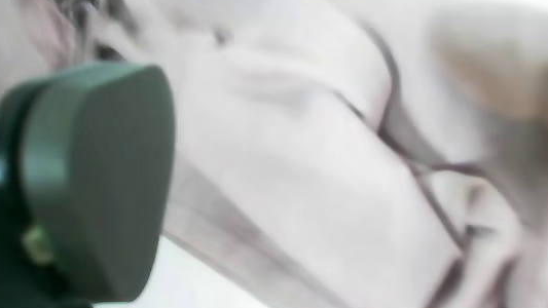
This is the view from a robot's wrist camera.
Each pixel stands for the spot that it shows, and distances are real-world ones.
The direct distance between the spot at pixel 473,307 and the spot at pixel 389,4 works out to 139 mm.
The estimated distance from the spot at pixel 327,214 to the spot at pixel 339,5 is 102 mm.
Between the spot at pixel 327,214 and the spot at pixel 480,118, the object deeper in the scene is the spot at pixel 327,214.
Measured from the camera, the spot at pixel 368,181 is 253 mm away.
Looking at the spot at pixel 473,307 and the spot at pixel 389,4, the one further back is the spot at pixel 389,4.
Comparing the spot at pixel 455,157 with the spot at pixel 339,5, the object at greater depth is the spot at pixel 339,5.
